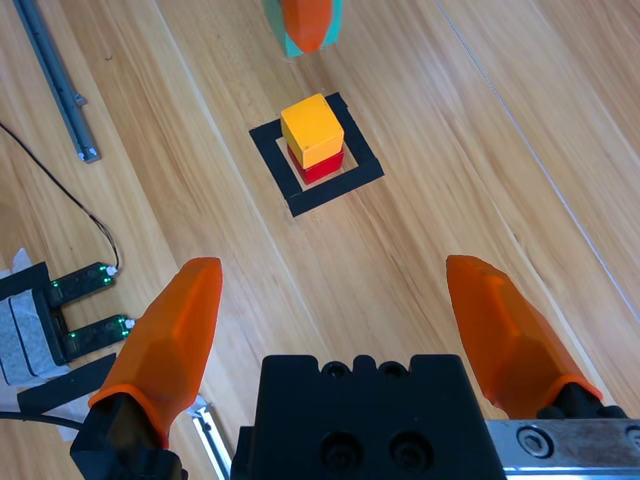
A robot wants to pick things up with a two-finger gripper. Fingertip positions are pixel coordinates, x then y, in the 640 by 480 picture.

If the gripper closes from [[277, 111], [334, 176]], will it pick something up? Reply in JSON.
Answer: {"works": true}

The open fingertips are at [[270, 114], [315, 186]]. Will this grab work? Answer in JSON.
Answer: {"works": true}

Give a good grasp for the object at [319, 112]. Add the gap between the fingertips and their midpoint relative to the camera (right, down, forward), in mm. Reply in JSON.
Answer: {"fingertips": [[287, 184], [344, 108]], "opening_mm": 89, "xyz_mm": [-3, -91, 345]}

